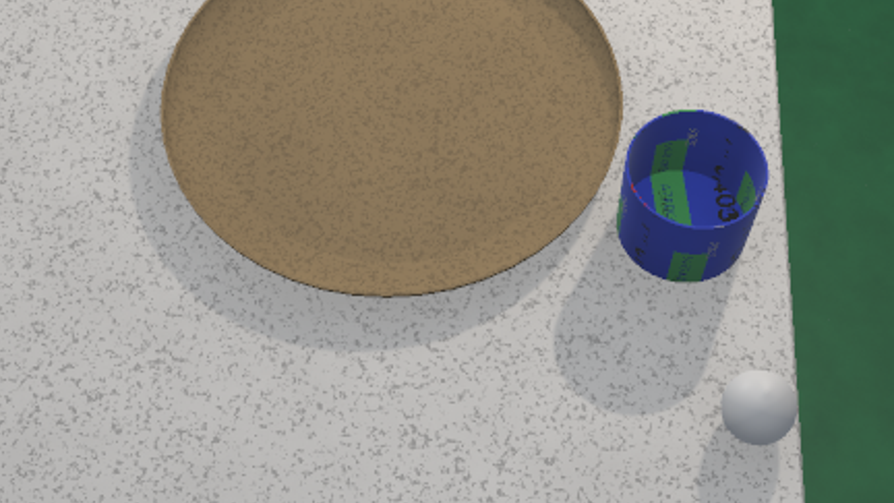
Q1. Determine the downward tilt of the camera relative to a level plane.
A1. 60 degrees.

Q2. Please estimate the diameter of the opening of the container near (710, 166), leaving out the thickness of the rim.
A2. 75 millimeters.

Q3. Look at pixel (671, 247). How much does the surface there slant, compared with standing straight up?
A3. 1 degree.

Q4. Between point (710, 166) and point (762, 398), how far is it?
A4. 162 millimeters.

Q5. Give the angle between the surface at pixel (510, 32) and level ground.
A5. 0 degrees.

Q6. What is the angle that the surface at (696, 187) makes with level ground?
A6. 1 degree.

